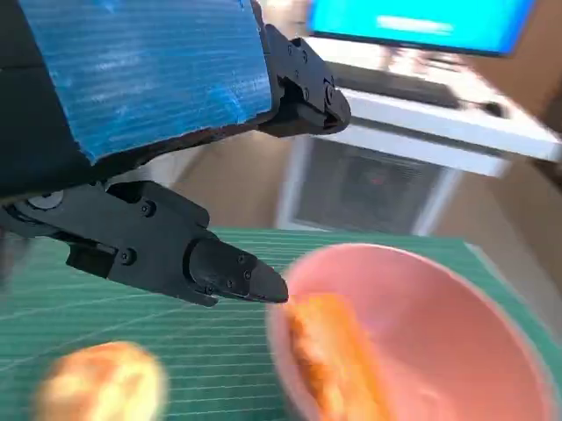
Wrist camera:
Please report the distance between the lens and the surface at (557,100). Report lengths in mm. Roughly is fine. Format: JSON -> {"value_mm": 2602}
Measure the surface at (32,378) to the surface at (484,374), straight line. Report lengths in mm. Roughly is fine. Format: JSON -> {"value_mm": 352}
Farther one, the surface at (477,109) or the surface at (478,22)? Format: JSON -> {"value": "surface at (477,109)"}
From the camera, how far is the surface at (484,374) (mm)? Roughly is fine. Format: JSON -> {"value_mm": 270}
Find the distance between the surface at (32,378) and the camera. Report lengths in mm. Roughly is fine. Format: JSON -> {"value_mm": 262}
